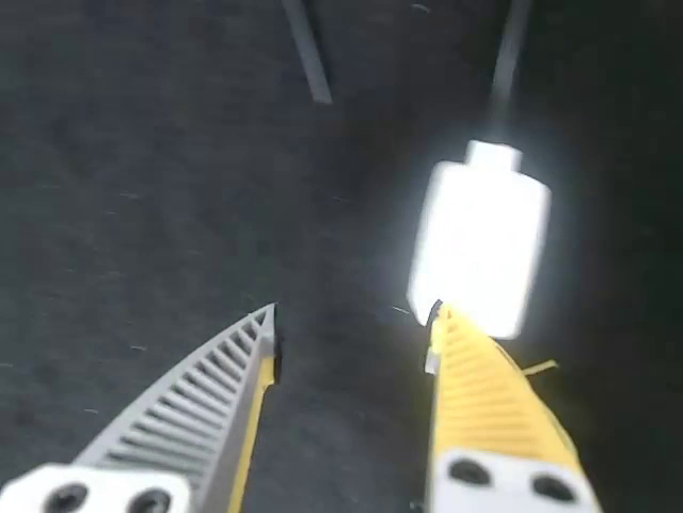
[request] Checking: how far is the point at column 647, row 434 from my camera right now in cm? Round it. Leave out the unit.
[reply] 18
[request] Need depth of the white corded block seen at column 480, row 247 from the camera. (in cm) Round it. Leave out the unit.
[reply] 14
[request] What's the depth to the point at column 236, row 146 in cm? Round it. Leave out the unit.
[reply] 16
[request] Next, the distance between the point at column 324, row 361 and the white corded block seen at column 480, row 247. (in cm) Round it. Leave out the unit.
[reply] 7
